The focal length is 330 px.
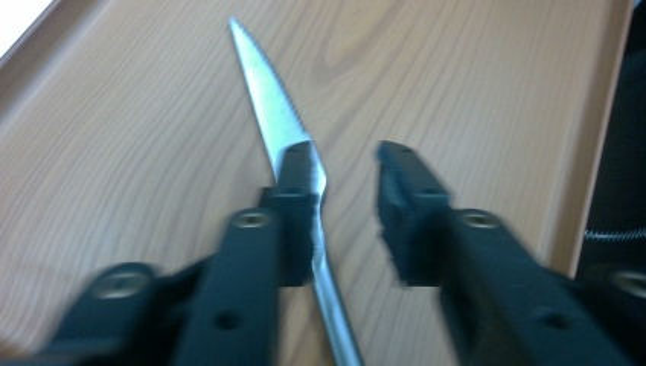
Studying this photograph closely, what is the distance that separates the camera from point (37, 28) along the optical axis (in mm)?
150

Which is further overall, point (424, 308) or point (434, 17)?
point (434, 17)

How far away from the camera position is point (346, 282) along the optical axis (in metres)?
0.15

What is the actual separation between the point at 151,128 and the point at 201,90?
0.03 m

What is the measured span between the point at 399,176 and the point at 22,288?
15.2 centimetres

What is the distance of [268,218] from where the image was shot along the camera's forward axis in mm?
73

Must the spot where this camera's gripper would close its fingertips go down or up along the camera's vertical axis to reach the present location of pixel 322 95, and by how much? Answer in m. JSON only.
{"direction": "up", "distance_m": 0.047}

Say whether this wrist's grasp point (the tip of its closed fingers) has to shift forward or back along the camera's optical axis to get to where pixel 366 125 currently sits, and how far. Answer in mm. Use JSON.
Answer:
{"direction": "forward", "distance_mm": 58}

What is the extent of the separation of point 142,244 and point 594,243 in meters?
0.23

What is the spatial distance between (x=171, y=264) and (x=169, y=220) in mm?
19

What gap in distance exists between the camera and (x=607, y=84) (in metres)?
0.18

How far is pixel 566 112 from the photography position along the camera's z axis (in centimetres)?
18.6

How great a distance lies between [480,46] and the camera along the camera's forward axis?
0.629ft

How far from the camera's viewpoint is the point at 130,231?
0.464 feet

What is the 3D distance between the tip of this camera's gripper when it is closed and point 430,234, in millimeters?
36

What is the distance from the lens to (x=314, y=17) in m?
0.18

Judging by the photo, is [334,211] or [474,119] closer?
[334,211]

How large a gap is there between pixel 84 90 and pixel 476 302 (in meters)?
0.18

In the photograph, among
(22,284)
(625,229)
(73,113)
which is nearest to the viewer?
(22,284)

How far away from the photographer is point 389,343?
144 mm

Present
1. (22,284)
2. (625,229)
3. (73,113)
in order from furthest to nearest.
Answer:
(625,229) → (73,113) → (22,284)

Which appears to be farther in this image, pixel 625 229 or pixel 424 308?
pixel 625 229

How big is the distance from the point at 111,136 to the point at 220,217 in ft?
0.21

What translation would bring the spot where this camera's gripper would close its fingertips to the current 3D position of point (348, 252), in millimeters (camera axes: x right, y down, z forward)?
(2, 30, 40)

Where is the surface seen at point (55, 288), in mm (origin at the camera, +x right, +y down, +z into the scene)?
(-108, 42, 132)

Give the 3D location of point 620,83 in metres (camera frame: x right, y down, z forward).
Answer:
(0.178, -0.060, 0.197)

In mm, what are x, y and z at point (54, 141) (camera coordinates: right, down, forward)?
(-121, -19, 147)
